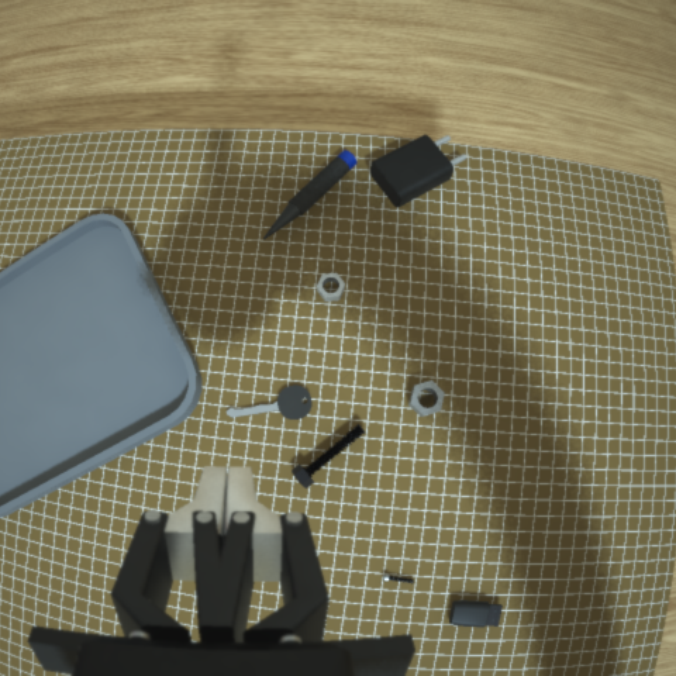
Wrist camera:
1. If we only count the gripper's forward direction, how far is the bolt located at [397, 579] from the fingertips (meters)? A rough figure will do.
About 0.06 m.
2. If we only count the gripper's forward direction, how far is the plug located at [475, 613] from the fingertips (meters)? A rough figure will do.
About 0.04 m.
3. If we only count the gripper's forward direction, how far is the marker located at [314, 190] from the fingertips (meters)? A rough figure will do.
About 0.22 m.
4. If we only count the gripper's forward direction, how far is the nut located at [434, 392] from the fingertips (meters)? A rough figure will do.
About 0.13 m.
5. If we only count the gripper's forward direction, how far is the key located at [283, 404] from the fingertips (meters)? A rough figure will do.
About 0.14 m.
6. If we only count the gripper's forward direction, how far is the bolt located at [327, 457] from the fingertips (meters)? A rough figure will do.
About 0.11 m.
